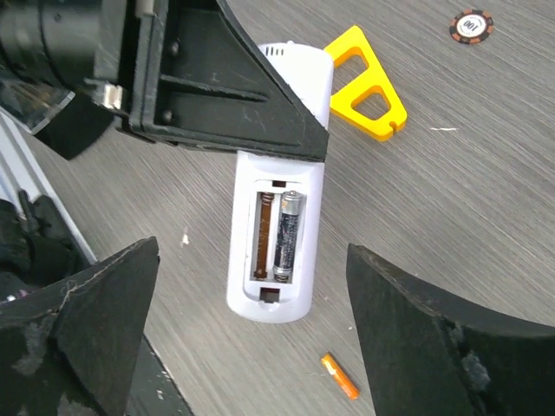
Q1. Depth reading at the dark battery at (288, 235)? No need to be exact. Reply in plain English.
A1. Close to 187 millimeters.

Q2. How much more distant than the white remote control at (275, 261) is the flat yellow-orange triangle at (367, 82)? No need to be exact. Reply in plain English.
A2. Approximately 204 millimeters.

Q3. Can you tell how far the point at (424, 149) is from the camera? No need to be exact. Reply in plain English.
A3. Roughly 377 millimeters from the viewpoint.

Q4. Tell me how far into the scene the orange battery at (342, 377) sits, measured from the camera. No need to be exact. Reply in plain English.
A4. Maybe 335 millimeters.

